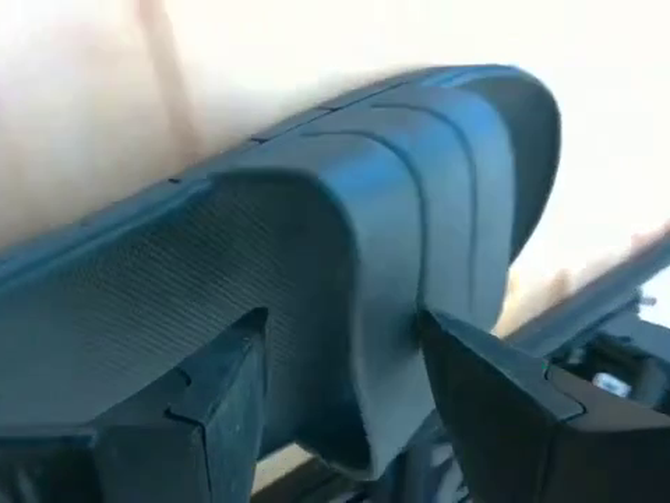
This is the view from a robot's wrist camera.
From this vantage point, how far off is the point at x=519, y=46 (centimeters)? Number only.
18.2
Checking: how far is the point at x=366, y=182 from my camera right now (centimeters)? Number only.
10.0
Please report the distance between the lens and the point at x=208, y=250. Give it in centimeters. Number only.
12.6
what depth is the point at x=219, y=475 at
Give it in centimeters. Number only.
6.3
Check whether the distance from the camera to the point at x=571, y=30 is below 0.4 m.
yes
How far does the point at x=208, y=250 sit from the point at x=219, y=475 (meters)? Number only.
0.073
